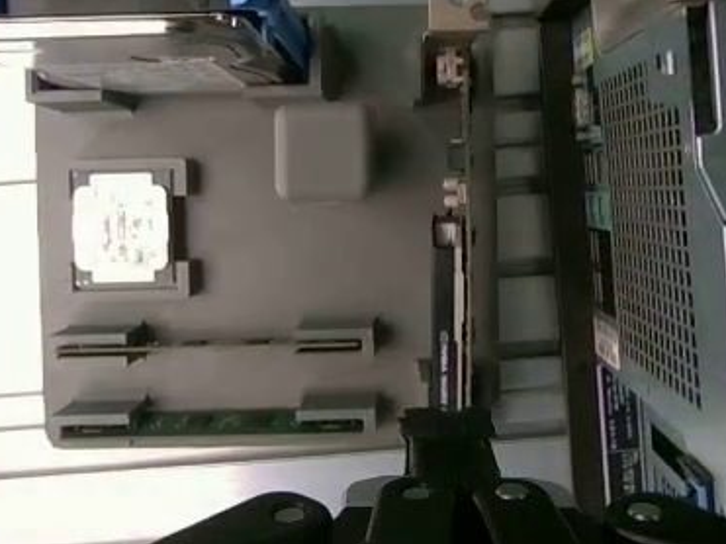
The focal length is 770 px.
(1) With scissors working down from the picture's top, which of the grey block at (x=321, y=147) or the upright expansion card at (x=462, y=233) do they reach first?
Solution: the grey block
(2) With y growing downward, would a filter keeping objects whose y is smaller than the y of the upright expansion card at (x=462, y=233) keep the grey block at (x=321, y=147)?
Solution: yes
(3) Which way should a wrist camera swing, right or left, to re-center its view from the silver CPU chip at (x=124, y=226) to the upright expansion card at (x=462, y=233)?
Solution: right
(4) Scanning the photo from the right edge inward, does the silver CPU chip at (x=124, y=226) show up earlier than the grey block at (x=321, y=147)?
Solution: no
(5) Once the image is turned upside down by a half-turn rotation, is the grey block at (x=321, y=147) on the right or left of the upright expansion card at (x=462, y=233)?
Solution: right
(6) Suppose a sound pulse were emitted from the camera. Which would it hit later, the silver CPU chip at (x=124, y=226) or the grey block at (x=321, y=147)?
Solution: the silver CPU chip
